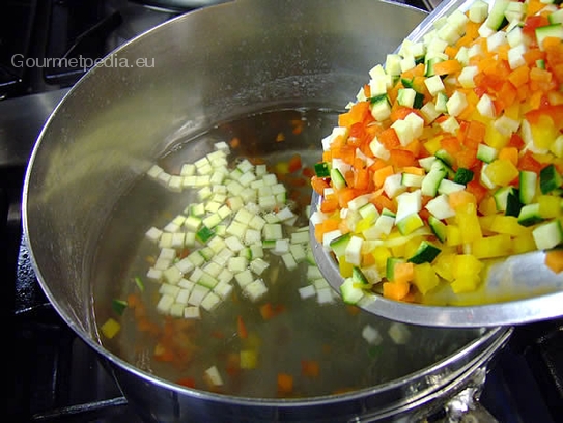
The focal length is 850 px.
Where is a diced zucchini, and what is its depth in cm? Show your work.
Position in the image: (424, 253)
Opposite edges: (409, 261), (437, 247)
Apparent span = √((437 - 409)² + (261 - 247)²) = 31 px
Real span ≈ 1.1 cm
Distance = focal length × real span / apparent span = 850 × 1.1 / 31 = 30.2 cm
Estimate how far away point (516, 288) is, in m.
0.285
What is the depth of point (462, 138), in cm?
31.1
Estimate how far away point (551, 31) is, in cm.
29.6
